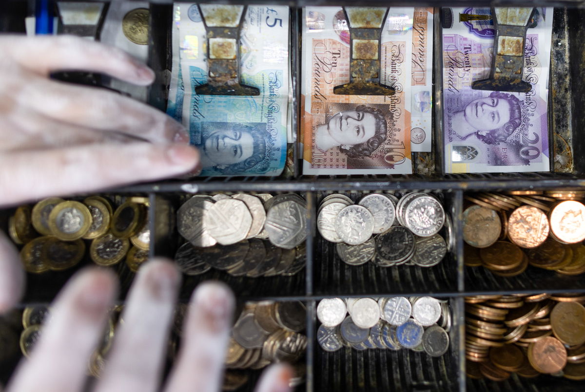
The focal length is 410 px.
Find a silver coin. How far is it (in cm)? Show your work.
Position in the image: (195, 221)
Endpoints: (191, 197), (199, 246)
Span in the image = √((199 − 191)² + (246 − 197)²) = 50 px
Real span ≈ 2.9 cm
Depth = focal length × real span ÷ span in the image = 410 × 2.9 ÷ 50 = 23.8 cm
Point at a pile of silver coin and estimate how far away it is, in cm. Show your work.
Position in the image: (386, 228)
Endpoints: (317, 222), (453, 236)
Span in the image = √((453 − 317)² + (236 − 222)²) = 137 px
Real span ≈ 8.0 cm
Depth = focal length × real span ÷ span in the image = 410 × 8.0 ÷ 137 = 23.9 cm
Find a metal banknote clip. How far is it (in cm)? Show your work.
Position in the image: (224, 49)
Endpoints: (220, 4), (226, 94)
Span in the image = √((226 − 220)² + (94 − 4)²) = 90 px
Real span ≈ 5.3 cm
Depth = focal length × real span ÷ span in the image = 410 × 5.3 ÷ 90 = 24.1 cm
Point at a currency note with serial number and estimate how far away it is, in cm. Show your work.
Position in the image: (237, 116)
Endpoints: (239, 175), (248, 6)
Span in the image = √((248 − 239)² + (175 − 6)²) = 169 px
Real span ≈ 10.4 cm
Depth = focal length × real span ÷ span in the image = 410 × 10.4 ÷ 169 = 25.2 cm
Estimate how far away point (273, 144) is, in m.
0.255
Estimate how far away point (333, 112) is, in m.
0.260
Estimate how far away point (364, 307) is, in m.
0.241
